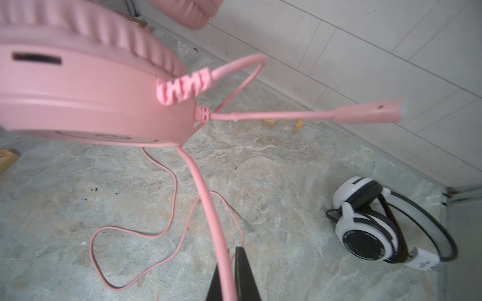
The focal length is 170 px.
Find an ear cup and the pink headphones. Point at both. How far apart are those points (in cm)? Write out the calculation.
Ear cup: pixel (362, 198), depth ≈ 33.7 cm
Pink headphones: pixel (94, 84), depth ≈ 6.7 cm
Difference in the image plane ≈ 32.8 cm
Depth difference = 33.7 − 6.7 = 27.0 cm
Total distance = √(difference in the image plane² + depth difference²) = √(32.8² + 27.0²) = 42.5 cm
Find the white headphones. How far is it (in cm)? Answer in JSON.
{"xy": [369, 232], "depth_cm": 31.6}
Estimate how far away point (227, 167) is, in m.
0.429
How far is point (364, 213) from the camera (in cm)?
33.4
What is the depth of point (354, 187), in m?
0.349
